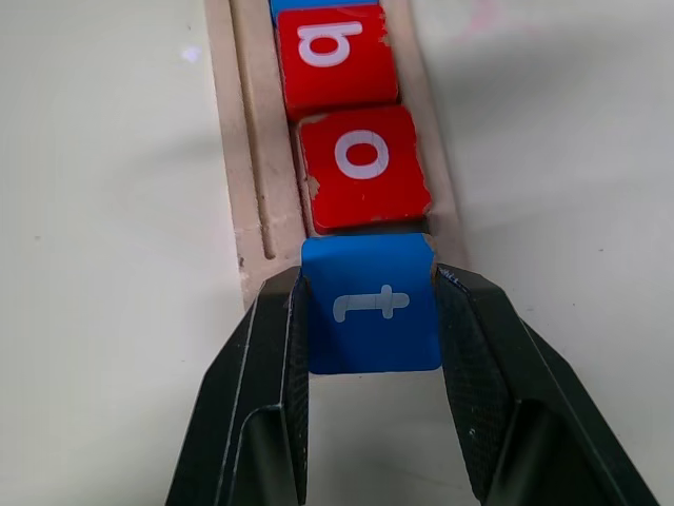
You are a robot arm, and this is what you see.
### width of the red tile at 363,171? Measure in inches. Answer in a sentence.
The red tile at 363,171 measures 1.2 in across.

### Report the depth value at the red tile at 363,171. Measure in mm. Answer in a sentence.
The camera is separated from the red tile at 363,171 by 113 mm.

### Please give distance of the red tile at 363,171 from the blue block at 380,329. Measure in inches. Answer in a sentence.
The 3D distance between the red tile at 363,171 and the blue block at 380,329 comes to 1.7 in.

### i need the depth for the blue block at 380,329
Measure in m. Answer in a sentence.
The blue block at 380,329 sits 0.094 m from the camera.

